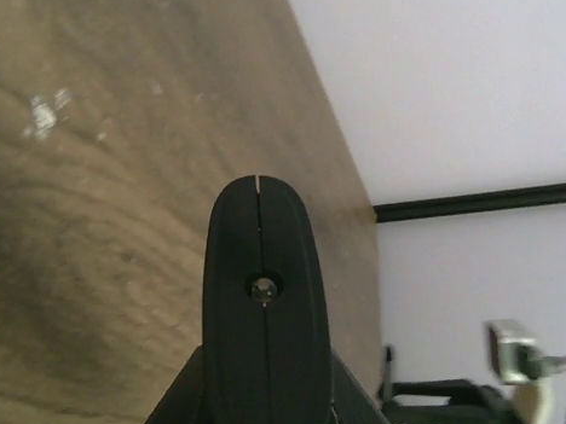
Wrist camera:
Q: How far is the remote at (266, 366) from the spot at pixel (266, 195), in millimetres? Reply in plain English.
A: The distance from the remote at (266, 366) to the spot at pixel (266, 195) is 25 mm.
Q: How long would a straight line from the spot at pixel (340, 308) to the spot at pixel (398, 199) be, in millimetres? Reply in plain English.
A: The estimated distance from the spot at pixel (398, 199) to the spot at pixel (340, 308) is 462 mm.
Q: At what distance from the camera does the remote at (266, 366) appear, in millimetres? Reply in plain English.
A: The remote at (266, 366) has a depth from the camera of 57 mm.
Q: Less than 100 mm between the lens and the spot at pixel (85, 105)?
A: No
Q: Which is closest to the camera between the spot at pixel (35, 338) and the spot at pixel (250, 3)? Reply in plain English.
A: Between the spot at pixel (35, 338) and the spot at pixel (250, 3), the one closer to the camera is the spot at pixel (35, 338).
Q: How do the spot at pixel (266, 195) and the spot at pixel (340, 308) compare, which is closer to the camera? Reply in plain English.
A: Of the spot at pixel (266, 195) and the spot at pixel (340, 308), the lower depth value goes to the spot at pixel (266, 195).
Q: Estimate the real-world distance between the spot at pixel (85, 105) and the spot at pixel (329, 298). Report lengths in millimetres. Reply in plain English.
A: Taking depth into account, the spot at pixel (85, 105) and the spot at pixel (329, 298) are 400 mm apart.
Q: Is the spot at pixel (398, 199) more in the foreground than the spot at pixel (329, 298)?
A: No
